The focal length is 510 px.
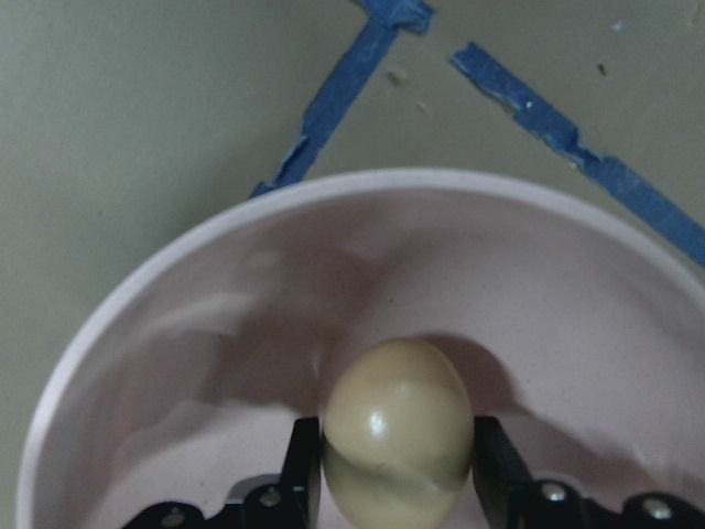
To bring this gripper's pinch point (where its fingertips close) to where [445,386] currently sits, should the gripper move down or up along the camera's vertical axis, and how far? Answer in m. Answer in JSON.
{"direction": "up", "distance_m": 0.024}

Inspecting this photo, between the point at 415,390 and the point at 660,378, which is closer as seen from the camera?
the point at 415,390

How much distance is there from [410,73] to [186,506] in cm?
12.1

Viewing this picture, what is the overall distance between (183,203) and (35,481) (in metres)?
0.100

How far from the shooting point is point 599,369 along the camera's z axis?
0.157 m

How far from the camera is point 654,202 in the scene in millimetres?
154

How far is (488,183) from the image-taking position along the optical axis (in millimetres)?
146

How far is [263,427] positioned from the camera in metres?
0.155

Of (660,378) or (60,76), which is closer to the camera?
(60,76)

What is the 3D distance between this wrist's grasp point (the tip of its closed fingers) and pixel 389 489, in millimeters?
25

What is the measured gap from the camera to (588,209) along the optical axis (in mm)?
153

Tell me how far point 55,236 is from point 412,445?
11.6 centimetres

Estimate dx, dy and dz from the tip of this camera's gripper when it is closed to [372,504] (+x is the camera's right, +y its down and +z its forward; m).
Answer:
(-0.008, 0.006, -0.023)

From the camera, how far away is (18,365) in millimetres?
154

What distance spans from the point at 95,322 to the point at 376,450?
0.297 ft

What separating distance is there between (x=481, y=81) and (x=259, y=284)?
0.282 feet

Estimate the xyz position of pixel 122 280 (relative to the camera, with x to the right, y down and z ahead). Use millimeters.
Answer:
(-69, 5, 151)

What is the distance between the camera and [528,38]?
0.142 meters

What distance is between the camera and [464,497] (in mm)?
162

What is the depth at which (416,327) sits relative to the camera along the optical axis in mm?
154

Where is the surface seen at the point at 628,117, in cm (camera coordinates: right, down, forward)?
(7.9, -4.3, 14.8)

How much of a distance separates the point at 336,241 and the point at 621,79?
0.094 metres

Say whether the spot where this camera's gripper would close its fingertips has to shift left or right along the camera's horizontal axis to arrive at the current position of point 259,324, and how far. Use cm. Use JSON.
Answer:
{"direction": "left", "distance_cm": 4.1}

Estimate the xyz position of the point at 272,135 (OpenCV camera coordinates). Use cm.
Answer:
(-2.4, -3.6, 14.4)

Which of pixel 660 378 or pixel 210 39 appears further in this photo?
pixel 660 378
